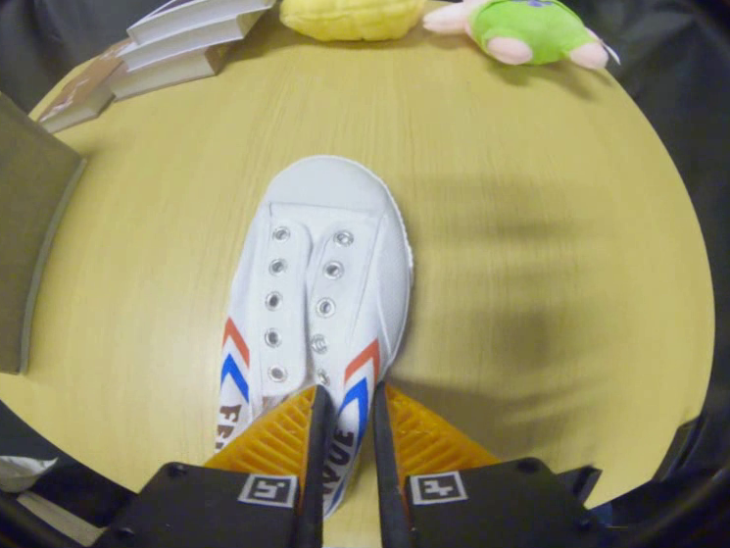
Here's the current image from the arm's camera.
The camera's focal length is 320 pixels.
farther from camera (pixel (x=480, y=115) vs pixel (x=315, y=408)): pixel (x=480, y=115)
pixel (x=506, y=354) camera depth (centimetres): 18.4
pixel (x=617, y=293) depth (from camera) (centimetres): 18.8
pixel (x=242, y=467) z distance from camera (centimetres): 8.0
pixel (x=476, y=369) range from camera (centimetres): 18.2
